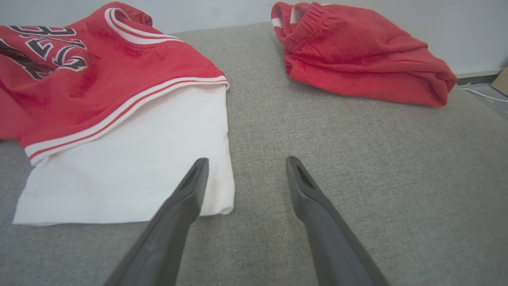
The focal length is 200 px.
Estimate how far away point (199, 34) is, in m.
0.281
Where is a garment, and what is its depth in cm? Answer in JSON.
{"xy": [351, 55], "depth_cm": 15.6}
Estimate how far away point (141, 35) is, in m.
0.200
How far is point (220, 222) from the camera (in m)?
0.112
